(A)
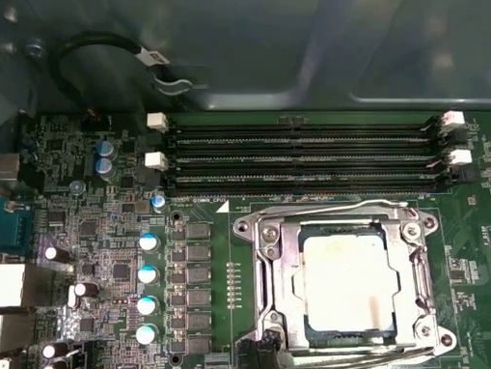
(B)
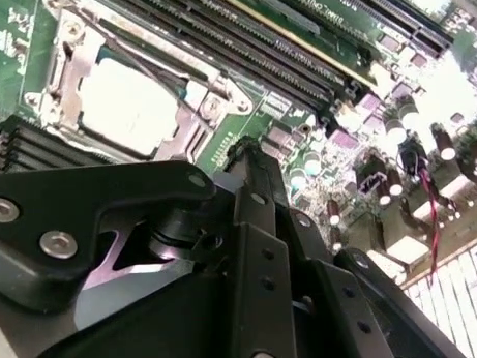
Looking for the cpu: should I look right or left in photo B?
Left
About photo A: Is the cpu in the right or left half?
Right
